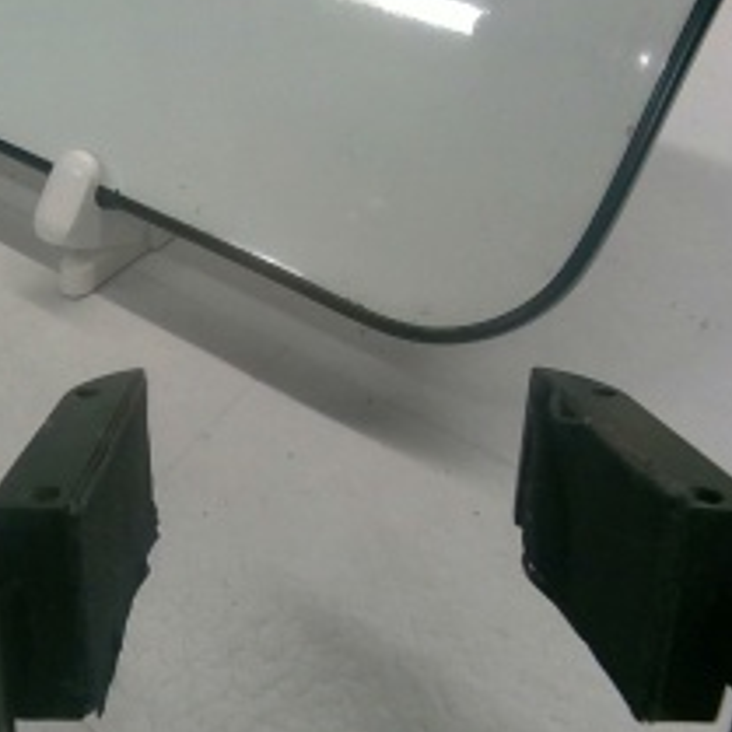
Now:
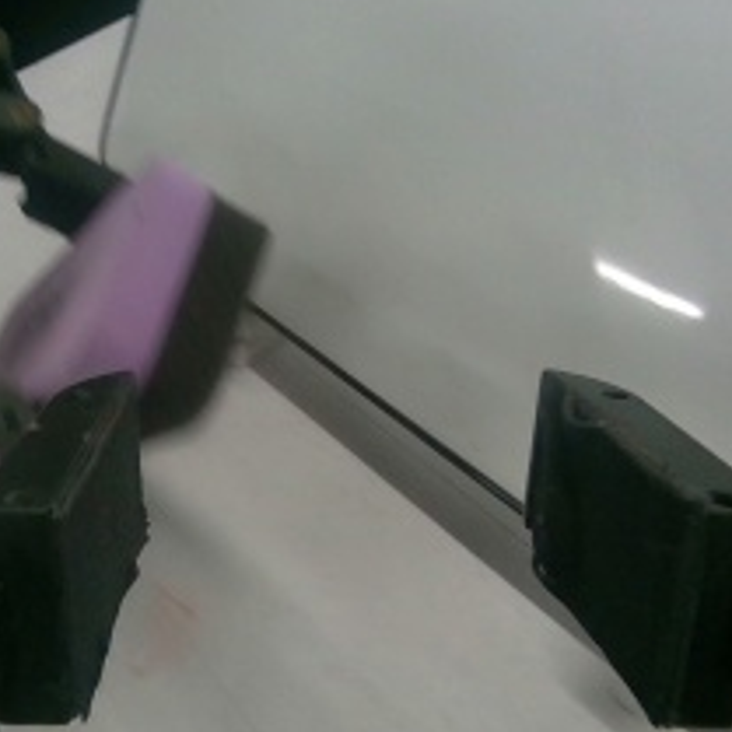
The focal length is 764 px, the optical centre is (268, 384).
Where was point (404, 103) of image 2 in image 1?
out of view
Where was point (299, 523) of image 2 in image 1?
out of view
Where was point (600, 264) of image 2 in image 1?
out of view
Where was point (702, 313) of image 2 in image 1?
out of view
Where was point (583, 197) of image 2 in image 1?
out of view
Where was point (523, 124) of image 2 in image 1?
out of view
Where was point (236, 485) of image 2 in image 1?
out of view
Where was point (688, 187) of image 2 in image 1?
out of view
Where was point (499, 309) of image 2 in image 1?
out of view
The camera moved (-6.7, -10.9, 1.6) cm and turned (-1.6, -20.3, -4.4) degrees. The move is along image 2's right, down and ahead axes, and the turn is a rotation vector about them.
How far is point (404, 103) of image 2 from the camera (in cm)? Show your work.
Same point in image 1: out of view, so can't triangulate
Depth ≈ 22.1 cm
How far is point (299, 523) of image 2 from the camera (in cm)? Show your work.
Same point in image 1: out of view, so can't triangulate
Depth ≈ 24.0 cm
